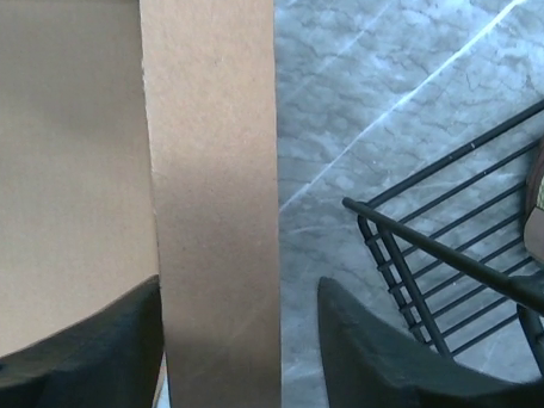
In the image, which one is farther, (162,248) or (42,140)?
(42,140)

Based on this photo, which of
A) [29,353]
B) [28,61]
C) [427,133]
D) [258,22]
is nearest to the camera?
[29,353]

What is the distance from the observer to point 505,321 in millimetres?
276

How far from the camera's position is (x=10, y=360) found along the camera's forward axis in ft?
0.260

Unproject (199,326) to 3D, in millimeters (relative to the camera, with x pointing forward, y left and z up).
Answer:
(112, 18, -30)

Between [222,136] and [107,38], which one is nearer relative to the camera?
[222,136]

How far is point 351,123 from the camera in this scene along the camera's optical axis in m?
0.246

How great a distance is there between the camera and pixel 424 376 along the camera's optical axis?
0.073 meters

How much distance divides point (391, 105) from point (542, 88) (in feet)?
0.277

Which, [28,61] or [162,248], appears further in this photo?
[28,61]

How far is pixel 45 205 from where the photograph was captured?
230 millimetres

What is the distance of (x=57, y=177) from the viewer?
0.229m

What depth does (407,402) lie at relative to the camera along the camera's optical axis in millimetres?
62

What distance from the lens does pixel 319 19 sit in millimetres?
237

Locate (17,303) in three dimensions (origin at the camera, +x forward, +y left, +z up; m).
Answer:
(0.235, 0.132, -0.051)

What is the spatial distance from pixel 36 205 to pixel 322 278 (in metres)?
0.160

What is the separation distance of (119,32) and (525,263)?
0.825ft

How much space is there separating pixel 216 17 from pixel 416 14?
172 millimetres

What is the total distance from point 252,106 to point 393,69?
0.159m

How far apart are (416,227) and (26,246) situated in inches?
8.10

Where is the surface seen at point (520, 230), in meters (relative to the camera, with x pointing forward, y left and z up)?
(0.269, -0.141, -0.015)

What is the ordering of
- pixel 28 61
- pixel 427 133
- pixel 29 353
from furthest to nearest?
pixel 427 133, pixel 28 61, pixel 29 353

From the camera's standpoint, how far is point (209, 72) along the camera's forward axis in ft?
0.346
